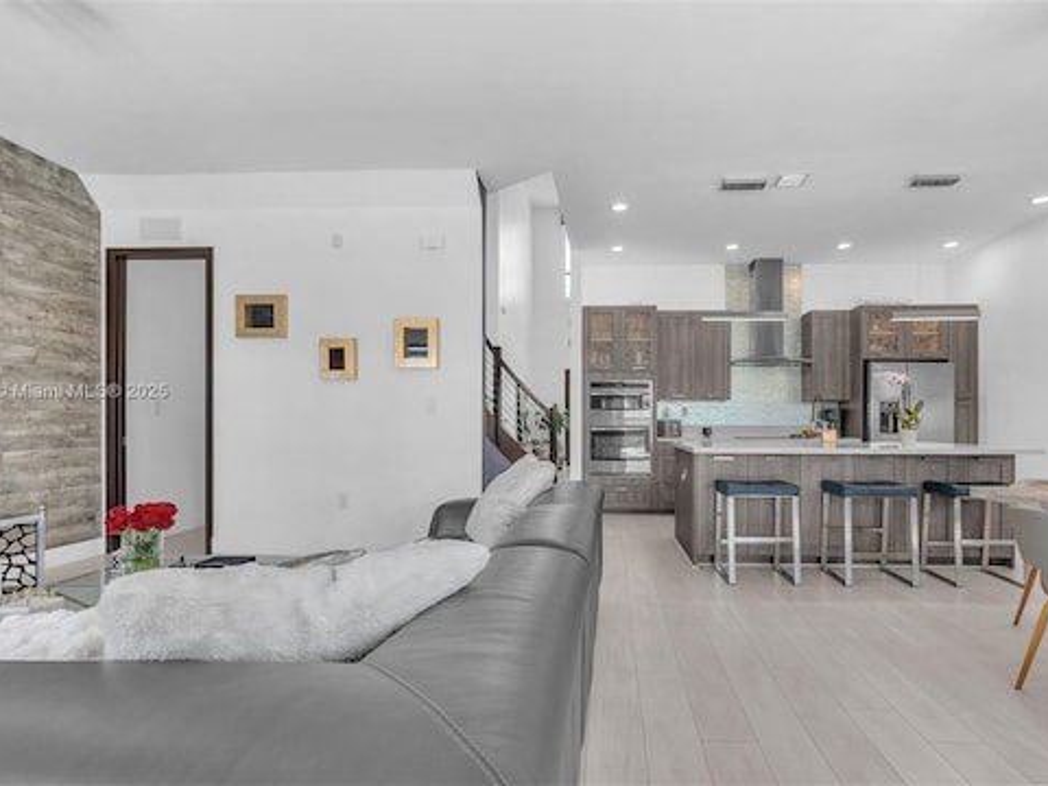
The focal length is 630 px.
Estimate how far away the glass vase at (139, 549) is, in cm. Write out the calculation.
Edges: (116, 553), (162, 553)
Physical span ≈ 17.6 cm
Span in the image = 162 - 116 = 46 px
Depth = focal length × physical span / span in the image = 630 × 17.6 / 46 = 241.0 cm
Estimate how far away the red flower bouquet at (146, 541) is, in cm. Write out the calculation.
Edges: (105, 522), (176, 522)
Physical span ≈ 27.6 cm
Span in the image = 176 - 105 = 71 px
Depth = focal length × physical span / span in the image = 630 × 27.6 / 71 = 244.9 cm
